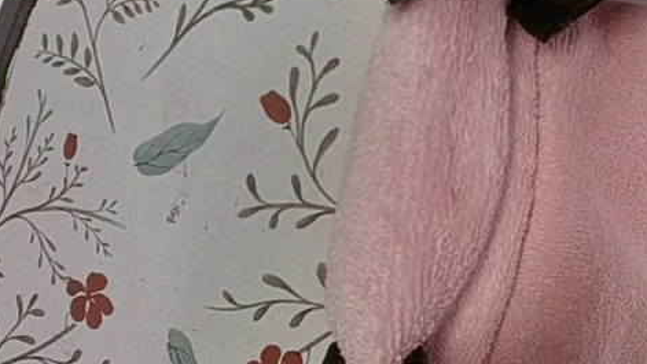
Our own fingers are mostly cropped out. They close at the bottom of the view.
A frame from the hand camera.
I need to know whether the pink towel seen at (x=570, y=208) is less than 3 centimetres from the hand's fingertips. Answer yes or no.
No
